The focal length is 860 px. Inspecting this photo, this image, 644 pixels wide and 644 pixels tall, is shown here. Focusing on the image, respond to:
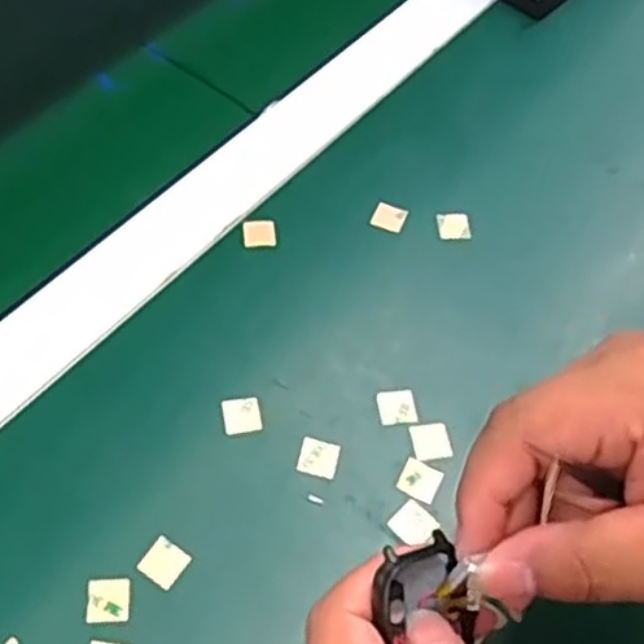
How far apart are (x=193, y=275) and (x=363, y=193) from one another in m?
0.099

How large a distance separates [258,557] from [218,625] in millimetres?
29

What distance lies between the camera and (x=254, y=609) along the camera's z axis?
0.329 metres

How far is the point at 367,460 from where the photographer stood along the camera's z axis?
36.5 cm

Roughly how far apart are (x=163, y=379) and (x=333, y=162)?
153 millimetres

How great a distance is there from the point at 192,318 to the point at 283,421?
0.217 ft

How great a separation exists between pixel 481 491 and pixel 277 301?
6.56 inches

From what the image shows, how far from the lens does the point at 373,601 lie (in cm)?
26.7

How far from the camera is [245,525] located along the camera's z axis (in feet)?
1.130

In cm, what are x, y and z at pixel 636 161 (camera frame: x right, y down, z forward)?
(16.8, -8.7, 46.7)

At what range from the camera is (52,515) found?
0.337 metres

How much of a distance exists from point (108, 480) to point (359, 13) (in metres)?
0.558

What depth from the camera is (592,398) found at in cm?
25.2

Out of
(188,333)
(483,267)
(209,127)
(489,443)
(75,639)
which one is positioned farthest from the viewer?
(209,127)

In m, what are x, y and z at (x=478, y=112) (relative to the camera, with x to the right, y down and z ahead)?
(0.087, -0.117, 0.479)

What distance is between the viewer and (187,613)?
0.326m

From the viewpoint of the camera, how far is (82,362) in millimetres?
377

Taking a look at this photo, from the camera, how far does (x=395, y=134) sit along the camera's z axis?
0.461 meters

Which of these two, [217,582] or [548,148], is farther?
[548,148]

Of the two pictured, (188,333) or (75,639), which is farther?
(188,333)

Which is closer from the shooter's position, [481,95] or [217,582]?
[217,582]

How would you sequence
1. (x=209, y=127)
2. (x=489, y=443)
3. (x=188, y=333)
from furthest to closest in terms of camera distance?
(x=209, y=127) → (x=188, y=333) → (x=489, y=443)

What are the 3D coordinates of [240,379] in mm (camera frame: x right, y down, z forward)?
(-36, 25, 379)
